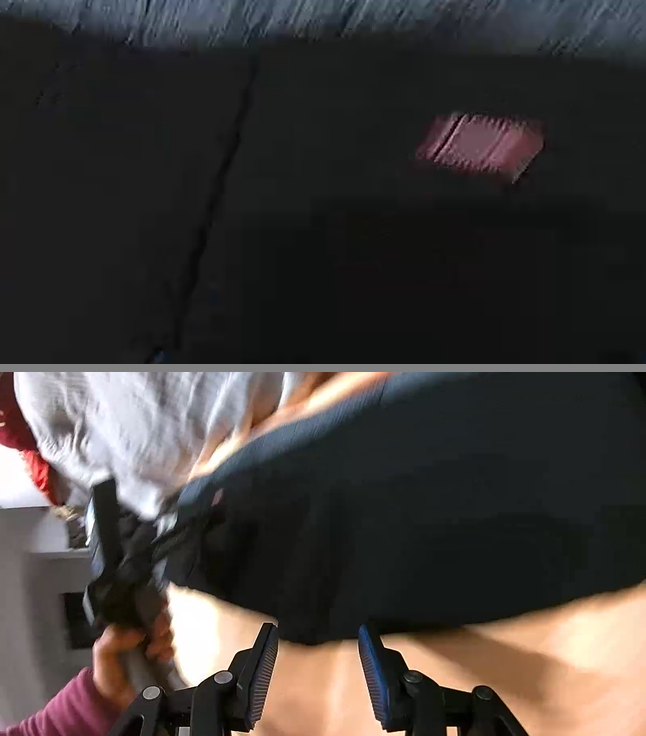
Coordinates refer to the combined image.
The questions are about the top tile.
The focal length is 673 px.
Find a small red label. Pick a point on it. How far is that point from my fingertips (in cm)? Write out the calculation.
Where the fingertips would meet: pixel (401, 342), depth ≈ 13.1 cm
Small red label: pixel (481, 144), depth ≈ 15.1 cm
Forward = object depth − fingertip depth = 15.1 − 13.1 = 2.0 cm
Right of the fingertips ≈ 1.8 cm
Down from the fingertips ≈ -4.0 cm
Total distance = √(forward² + right² + down²) = √(2.0² + 1.8² + (-4.0)²) = 4.8 cm
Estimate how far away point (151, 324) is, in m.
0.144
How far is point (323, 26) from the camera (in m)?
0.164
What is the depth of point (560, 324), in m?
0.134
